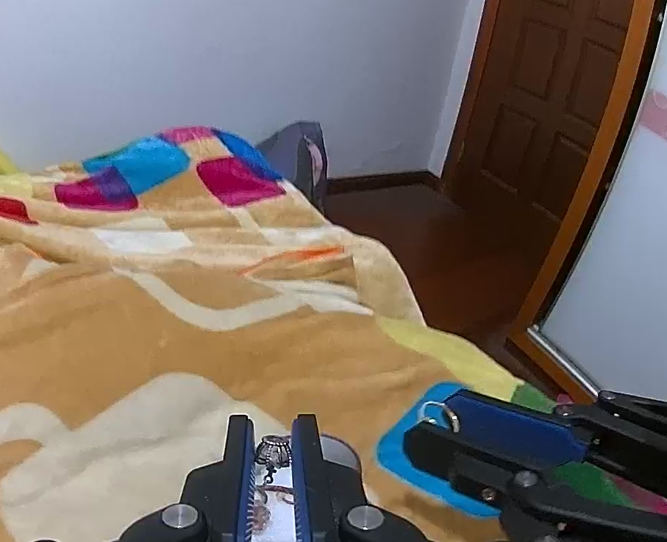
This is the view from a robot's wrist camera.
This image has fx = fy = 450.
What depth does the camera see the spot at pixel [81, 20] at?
96.7 cm
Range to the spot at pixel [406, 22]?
165.4 cm
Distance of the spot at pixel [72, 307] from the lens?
27.2 cm
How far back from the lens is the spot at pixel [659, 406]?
14.6 cm
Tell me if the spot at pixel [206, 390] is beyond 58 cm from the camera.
no
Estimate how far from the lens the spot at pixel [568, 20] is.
143.3 cm
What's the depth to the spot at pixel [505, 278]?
170.5 cm
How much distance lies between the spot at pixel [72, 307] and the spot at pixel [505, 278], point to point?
167.1 cm
